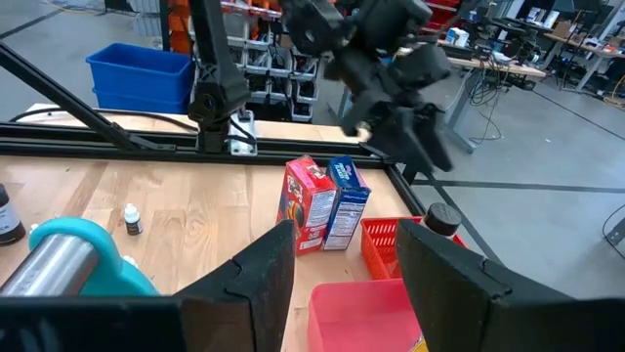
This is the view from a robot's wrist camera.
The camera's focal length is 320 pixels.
Of point (257, 101) and point (83, 135), the more distant from the viewpoint is point (257, 101).
The distance from the camera to point (525, 232) is 2047 mm.
The direct distance between point (289, 274) and point (145, 265) works out to 384 mm.
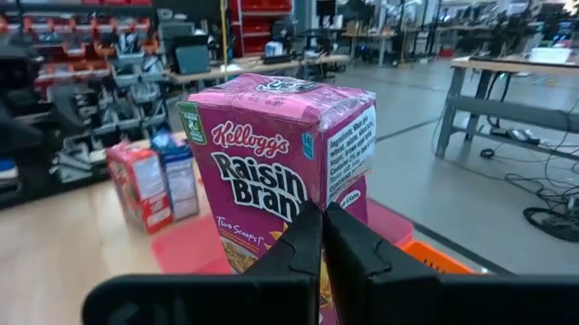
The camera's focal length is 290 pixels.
Of point (102, 304) and point (140, 26), the more distant from the viewpoint is point (140, 26).
The distance from the camera to point (360, 24) is 5824 mm.
The direct distance between point (561, 121) and point (360, 24) works out to 4708 mm.
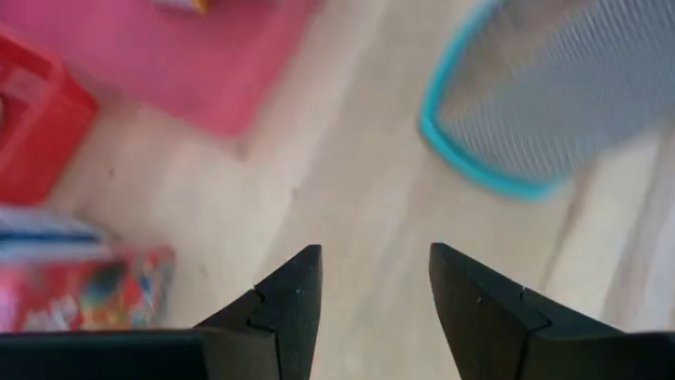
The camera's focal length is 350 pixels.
The distance from the camera to point (62, 147) is 249 mm.
The direct distance between point (62, 147) and point (181, 236) works out to 105 mm.
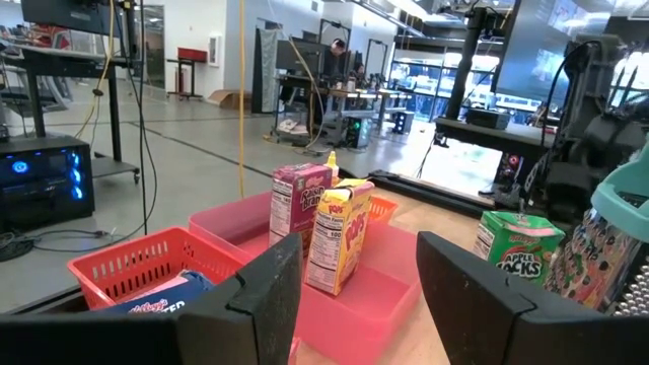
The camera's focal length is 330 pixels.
The distance from the camera to point (187, 93) is 6046 mm.
The direct distance between point (187, 93) and point (600, 117) works out to 6537 mm.
